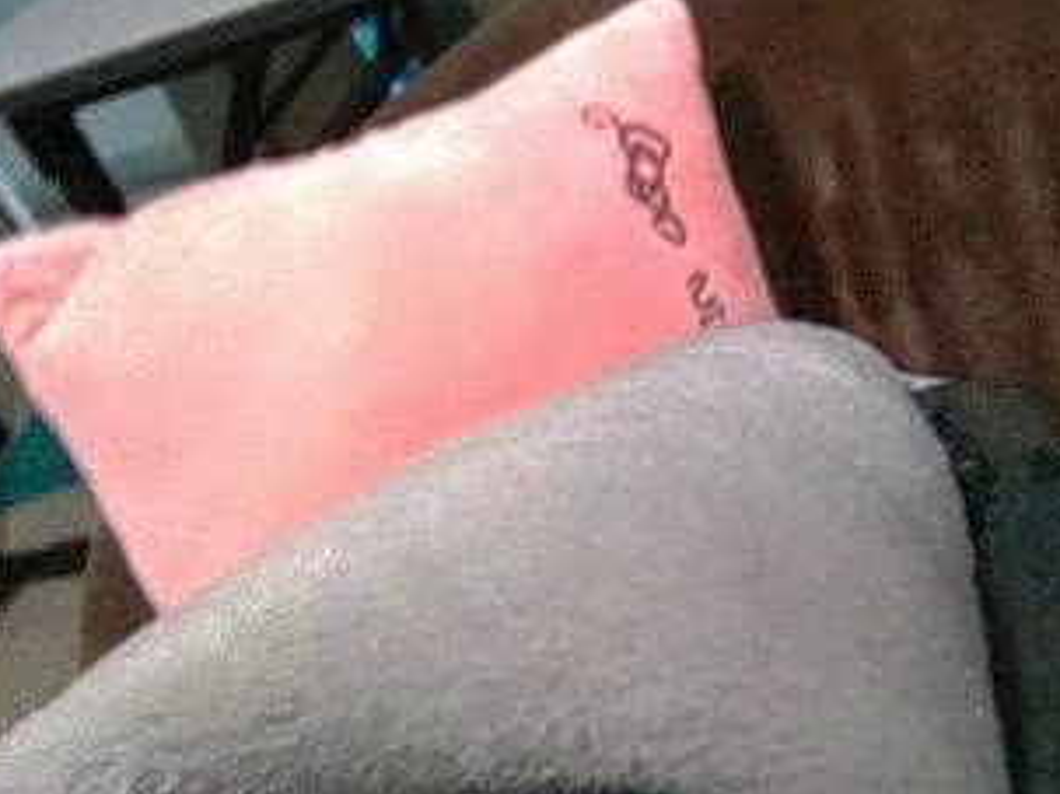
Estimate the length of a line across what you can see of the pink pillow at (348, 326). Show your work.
Real size ≈ 25.3 cm
Opposite edges: (63, 436), (729, 181)
Size in the image = √((729 - 63)² + (436 - 181)²) = 713 px
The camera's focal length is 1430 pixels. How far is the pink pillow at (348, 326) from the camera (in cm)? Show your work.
Depth = focal length × real size / size in the image = 1430 × 25.3 / 713 = 50.7 cm
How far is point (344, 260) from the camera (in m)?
0.488
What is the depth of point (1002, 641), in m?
0.066
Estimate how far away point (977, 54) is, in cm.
58.0
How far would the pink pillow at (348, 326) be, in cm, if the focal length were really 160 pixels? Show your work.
Depth = focal length × real size / size in the image = 160 × 25.3 / 713 = 5.7 cm
